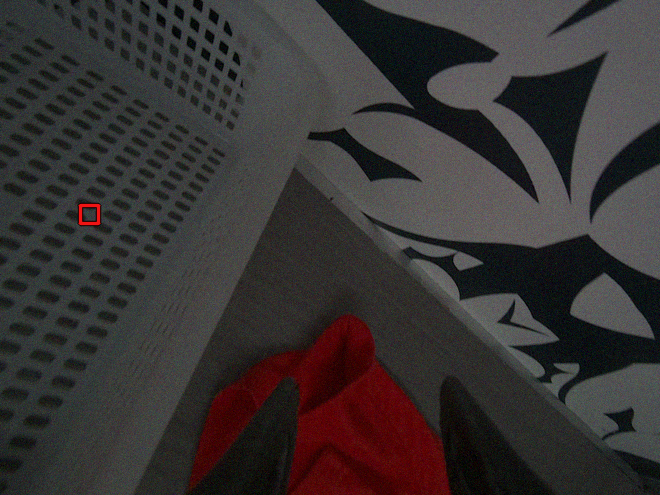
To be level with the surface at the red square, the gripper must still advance 12 cm.
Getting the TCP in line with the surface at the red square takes 19 cm to the left and 2 cm up.
